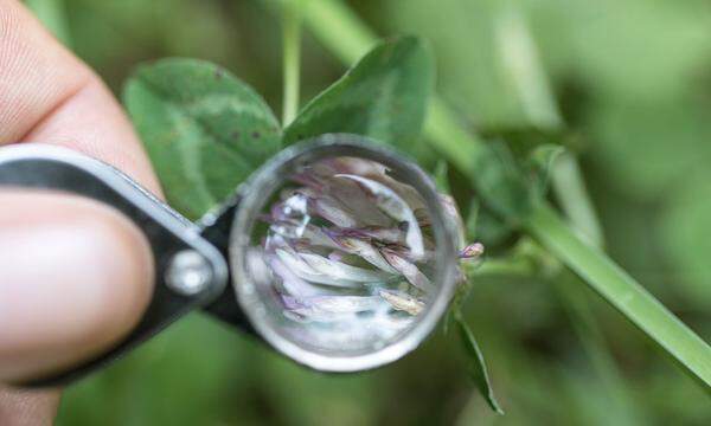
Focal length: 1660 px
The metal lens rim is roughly 2.1cm across.
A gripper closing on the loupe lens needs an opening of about 2.1cm.
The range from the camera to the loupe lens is 16.5cm.
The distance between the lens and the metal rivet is 15.0cm.
